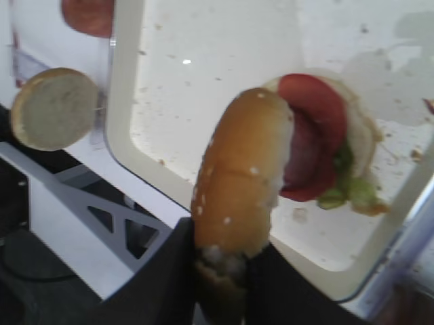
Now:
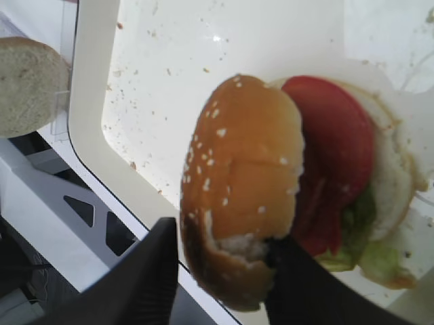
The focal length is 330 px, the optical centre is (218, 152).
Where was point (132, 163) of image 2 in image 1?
[160, 160]
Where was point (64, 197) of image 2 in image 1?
[88, 207]
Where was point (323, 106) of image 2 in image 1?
[309, 90]
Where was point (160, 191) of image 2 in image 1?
[187, 180]
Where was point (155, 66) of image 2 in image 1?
[176, 80]
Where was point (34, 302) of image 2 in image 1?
out of view
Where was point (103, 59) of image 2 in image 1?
[131, 79]
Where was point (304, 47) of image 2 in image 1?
[291, 54]
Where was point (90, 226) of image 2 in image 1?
[111, 232]
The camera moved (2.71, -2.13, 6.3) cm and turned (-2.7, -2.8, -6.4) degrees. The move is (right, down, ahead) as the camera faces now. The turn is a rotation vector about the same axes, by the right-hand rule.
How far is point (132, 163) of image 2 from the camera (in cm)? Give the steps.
In image 1: (160, 160)
Lens distortion: small
Without the rotation = (160, 160) rotated by (2.7, 2.8, 6.4) degrees = (177, 139)
Disparity in x = 177 − 132 = 45 px
Pixels from centre = 177 − 218 = -41 px
Depth = (focal length × move right − pixels from centre × move ahead) / disparity = (330 × 2.71 − (-41) × 6.3) / 45 = (894.3 − (-258.3)) / 45 = 1152.6 / 45 = 25.6 cm
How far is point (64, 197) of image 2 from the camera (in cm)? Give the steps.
In image 1: (88, 207)
Lens distortion: small
Without the rotation = (88, 207) rotated by (2.7, 2.8, 6.4) degrees = (103, 177)
Disparity in x = 103 − 64 = 39 px
Pixels from centre = 103 − 218 = -115 px
Depth = (focal length × move right − pixels from centre × move ahead) / disparity = (330 × 2.71 − (-115) × 6.3) / 39 = (894.3 − (-724.5)) / 39 = 1618.8 / 39 = 41.5 cm
